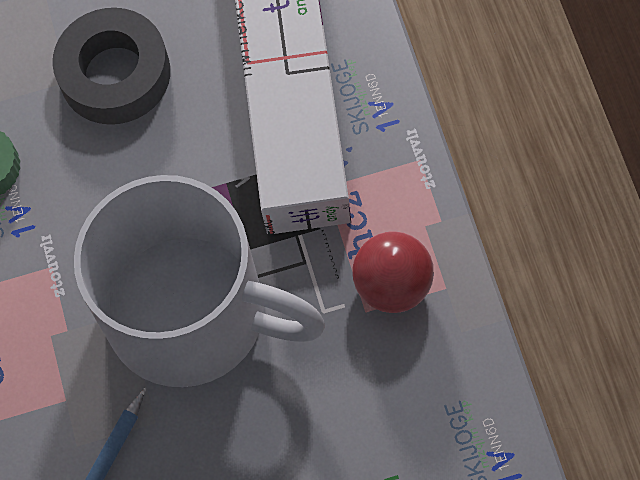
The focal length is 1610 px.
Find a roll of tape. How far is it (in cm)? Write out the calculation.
Position in the image: (99, 39)
Endpoints: (90, 12), (133, 119)
Size in pixels = sqrt((133 - 90)**2 + (119 - 12)**2) = 115 px
Actual size ~ 6.2 cm
Depth = focal length * actual size / size in pixels = 1610 * 6.2 / 115 = 86.8 cm
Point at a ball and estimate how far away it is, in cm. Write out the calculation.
Position in the image: (393, 272)
Endpoints: (364, 243), (421, 300)
Size in pixels = sqrt((421 - 364)**2 + (300 - 243)**2) = 81 px
Actual size ~ 3.9 cm
Depth = focal length * actual size / size in pixels = 1610 * 3.9 / 81 = 77.5 cm
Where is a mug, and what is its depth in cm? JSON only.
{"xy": [176, 280], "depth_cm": 80.8}
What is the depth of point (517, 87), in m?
1.841
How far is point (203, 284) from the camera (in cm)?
80.6
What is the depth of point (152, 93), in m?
0.838
